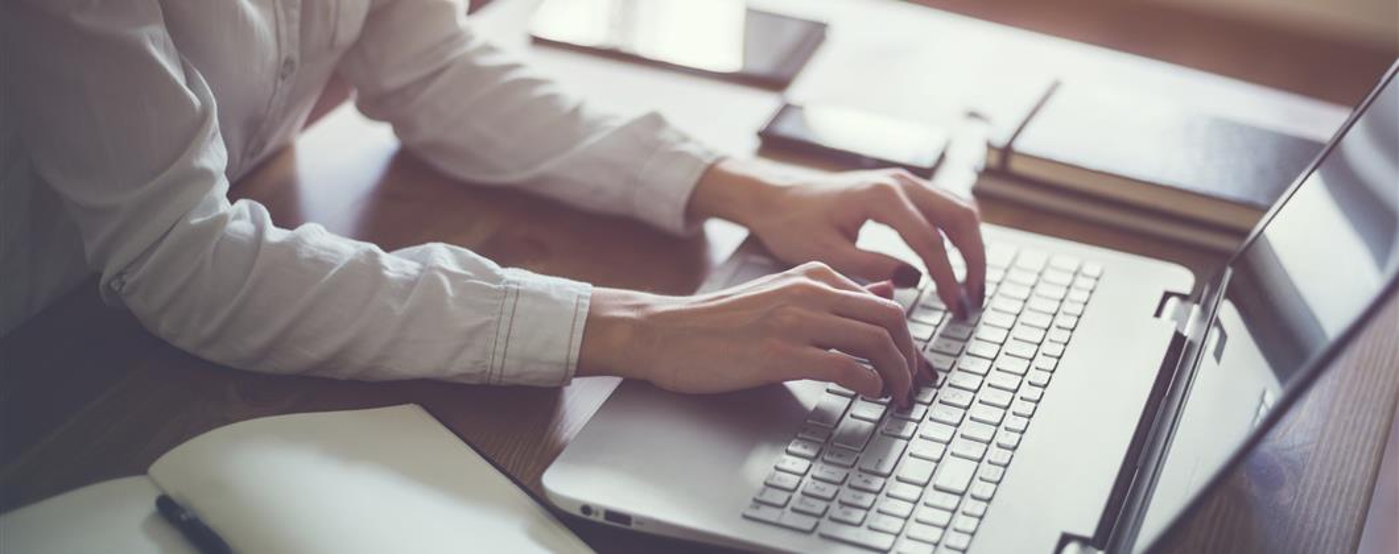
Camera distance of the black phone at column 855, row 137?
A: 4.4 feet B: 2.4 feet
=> A
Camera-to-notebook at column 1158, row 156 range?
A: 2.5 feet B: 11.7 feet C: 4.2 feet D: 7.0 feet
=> C
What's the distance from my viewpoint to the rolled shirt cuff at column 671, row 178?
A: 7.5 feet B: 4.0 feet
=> B
